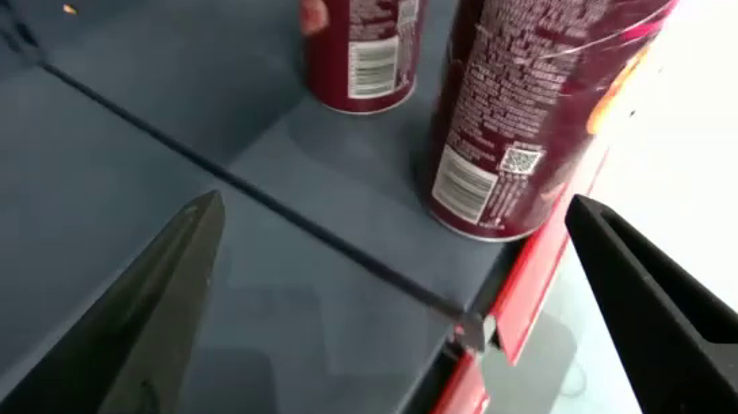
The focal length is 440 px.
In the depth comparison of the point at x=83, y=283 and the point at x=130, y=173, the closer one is the point at x=83, y=283.
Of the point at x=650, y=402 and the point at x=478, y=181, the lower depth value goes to the point at x=650, y=402.
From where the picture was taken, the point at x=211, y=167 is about 0.236m away.
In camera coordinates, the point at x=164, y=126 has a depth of 0.251m.
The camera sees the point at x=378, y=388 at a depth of 0.169m.
